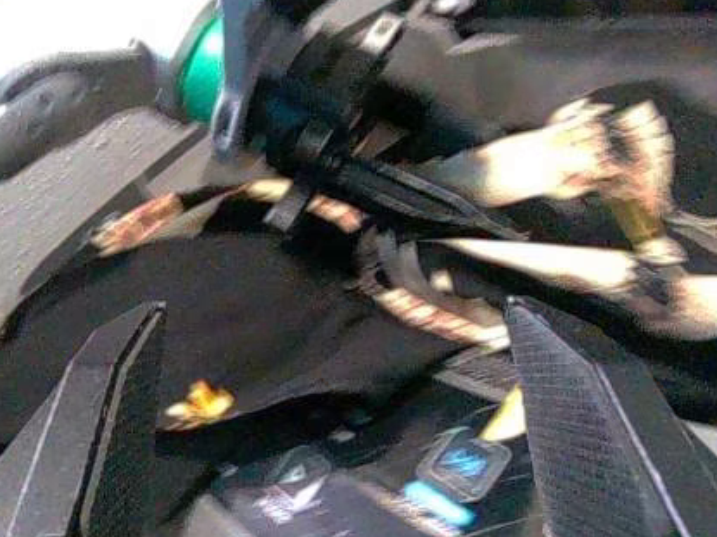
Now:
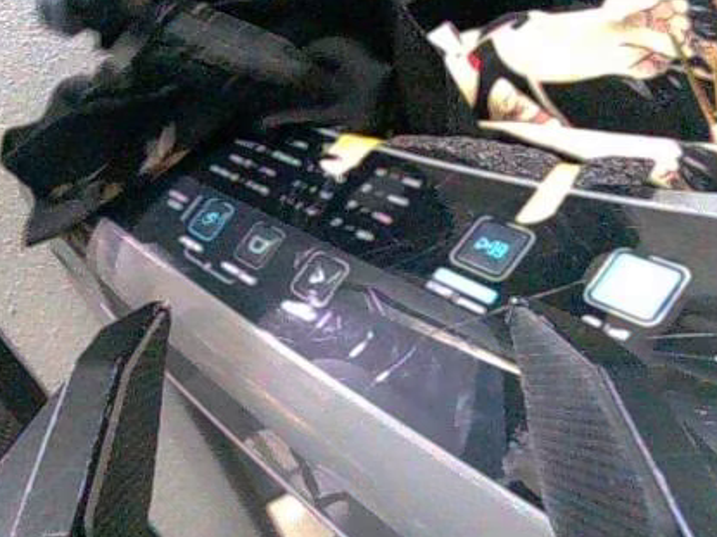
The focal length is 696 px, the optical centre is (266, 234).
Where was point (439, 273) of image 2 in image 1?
[414, 487]
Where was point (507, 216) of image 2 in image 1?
[479, 431]
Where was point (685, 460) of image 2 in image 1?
on the gripper
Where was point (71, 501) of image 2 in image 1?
on the gripper
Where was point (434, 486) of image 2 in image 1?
out of view
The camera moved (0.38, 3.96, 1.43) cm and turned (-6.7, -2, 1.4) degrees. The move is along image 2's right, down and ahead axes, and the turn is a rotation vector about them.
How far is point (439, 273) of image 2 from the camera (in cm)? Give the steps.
Same point in image 1: (414, 487)
Lens distortion: small
Without the rotation = (414, 487) rotated by (6.7, 2, -1.4) degrees = (439, 396)
Disparity in y = 396 - 273 = 123 px
Pixels from centre = 396 - 234 = 162 px
Depth = (focal length * move down - pixels from centre * move ahead) / disparity = (696 * 3.96 - 162 * 1.43) / 123 = (2756.16 - 231.66) / 123 = 2524.5 / 123 = 20.5 cm
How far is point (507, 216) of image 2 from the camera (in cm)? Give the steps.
Same point in image 1: (479, 431)
Lens distortion: small
Without the rotation = (479, 431) rotated by (6.7, 2, -1.4) degrees = (504, 342)
Disparity in y = 342 - 216 = 126 px
Pixels from centre = 342 - 234 = 108 px
Depth = (focal length * move down - pixels from centre * move ahead) / disparity = (696 * 3.96 - 108 * 1.43) / 126 = (2756.16 - 154.44) / 126 = 2601.72 / 126 = 20.6 cm
